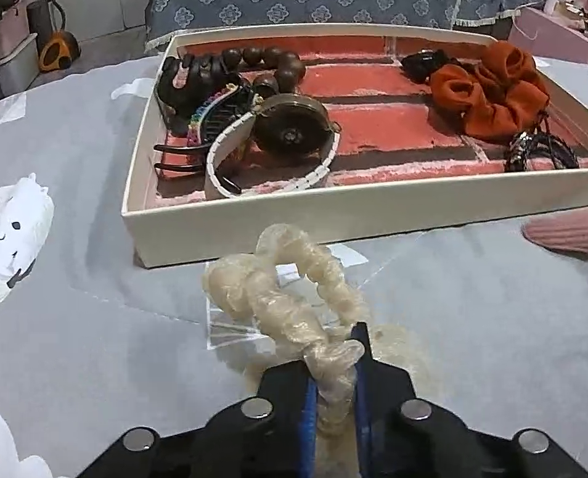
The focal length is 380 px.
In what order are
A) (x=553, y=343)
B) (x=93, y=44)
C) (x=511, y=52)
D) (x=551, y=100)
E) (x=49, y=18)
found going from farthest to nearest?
1. (x=93, y=44)
2. (x=49, y=18)
3. (x=551, y=100)
4. (x=511, y=52)
5. (x=553, y=343)

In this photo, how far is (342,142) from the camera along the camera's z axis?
23.4cm

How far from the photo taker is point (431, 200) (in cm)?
16.6

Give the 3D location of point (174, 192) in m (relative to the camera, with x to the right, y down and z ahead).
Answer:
(-0.066, -0.026, 0.203)

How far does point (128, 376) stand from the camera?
0.434ft

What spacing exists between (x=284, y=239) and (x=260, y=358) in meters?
0.046

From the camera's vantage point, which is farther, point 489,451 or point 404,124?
point 404,124

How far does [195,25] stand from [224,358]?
1.399 metres

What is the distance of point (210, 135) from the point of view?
0.671 feet

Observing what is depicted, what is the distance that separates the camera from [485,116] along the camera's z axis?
0.773ft

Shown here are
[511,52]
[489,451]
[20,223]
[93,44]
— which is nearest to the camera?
[489,451]

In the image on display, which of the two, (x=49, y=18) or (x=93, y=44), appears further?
(x=93, y=44)

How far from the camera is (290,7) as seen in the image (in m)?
1.264

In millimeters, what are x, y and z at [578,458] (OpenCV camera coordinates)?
(109, 88, 100)

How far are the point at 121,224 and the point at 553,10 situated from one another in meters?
2.156

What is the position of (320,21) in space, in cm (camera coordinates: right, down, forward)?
(8.5, -86.5, 134.0)

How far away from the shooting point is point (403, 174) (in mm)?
213

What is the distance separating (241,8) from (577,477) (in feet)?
4.910

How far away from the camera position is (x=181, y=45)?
0.305m

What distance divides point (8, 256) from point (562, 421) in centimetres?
28.0

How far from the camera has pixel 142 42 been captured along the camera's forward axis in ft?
8.120

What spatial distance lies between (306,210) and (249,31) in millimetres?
238

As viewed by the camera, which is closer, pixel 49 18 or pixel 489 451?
pixel 489 451
